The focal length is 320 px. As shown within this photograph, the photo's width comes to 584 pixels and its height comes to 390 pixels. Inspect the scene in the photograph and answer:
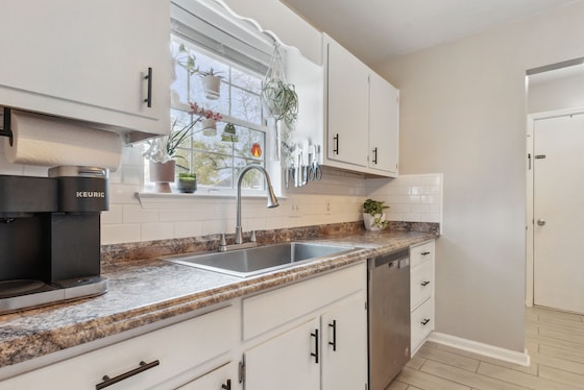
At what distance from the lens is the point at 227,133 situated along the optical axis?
6.41 ft

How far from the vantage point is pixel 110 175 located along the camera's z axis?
4.27ft

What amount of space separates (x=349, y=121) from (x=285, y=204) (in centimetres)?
73

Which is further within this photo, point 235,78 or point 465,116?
point 465,116

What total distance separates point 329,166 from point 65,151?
1.46 m

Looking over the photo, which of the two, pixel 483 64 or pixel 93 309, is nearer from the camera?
pixel 93 309

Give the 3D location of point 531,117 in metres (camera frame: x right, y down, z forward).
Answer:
(2.68, -0.87, 3.61)

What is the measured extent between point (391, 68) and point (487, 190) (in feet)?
4.59

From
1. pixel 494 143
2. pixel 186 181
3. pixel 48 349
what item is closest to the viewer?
pixel 48 349

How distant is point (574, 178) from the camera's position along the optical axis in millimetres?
3346

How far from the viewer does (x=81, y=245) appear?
2.84ft

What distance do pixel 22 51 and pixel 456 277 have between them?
2915mm

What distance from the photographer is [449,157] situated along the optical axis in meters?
2.69

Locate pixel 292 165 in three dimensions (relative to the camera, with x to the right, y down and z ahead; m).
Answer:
(0.00, -0.20, 2.12)

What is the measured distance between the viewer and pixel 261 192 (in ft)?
6.88

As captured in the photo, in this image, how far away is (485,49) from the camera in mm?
2564

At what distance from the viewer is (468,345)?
2512mm

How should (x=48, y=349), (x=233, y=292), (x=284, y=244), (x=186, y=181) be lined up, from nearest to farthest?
(x=48, y=349) < (x=233, y=292) < (x=186, y=181) < (x=284, y=244)

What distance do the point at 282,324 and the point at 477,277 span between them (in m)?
2.04

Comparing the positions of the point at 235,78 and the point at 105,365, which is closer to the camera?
the point at 105,365

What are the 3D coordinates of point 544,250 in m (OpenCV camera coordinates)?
(2.76, 0.61, 3.49)

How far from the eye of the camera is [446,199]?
8.83ft

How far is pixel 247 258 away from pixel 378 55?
7.55 feet
